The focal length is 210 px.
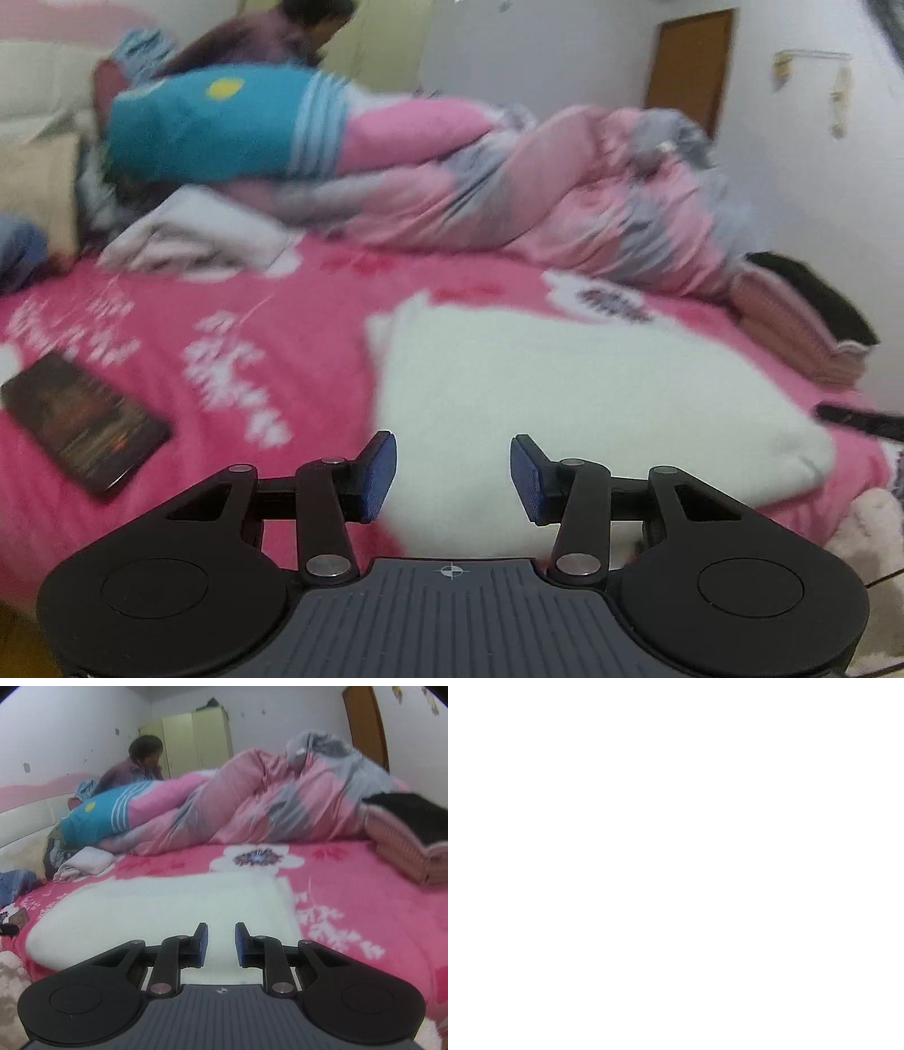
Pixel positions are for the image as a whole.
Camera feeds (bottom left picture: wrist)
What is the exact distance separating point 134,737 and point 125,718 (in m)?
0.293

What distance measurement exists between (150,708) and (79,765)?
5.844 feet

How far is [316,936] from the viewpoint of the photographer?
23.8 centimetres

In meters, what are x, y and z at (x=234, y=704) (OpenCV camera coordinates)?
(0.165, -2.271, 2.038)

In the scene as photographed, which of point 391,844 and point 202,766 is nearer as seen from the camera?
point 391,844

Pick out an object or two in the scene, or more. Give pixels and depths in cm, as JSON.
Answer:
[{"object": "person", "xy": [137, 765], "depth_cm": 109.2}, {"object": "pale cupboard", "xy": [196, 739], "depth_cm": 199.6}, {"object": "pink bed sheet", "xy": [350, 882], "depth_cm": 35.4}]

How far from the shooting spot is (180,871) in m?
0.549

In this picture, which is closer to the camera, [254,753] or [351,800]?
[351,800]

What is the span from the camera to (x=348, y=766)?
0.589 m

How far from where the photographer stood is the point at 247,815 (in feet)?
2.116

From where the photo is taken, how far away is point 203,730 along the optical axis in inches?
76.11

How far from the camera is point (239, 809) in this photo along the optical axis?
2.255 feet

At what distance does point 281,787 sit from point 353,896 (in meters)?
0.481

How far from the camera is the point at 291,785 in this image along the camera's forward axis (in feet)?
2.066

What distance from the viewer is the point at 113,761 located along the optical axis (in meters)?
1.654

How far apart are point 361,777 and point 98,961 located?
831mm

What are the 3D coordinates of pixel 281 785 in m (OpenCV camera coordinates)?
(0.211, -0.324, 0.667)
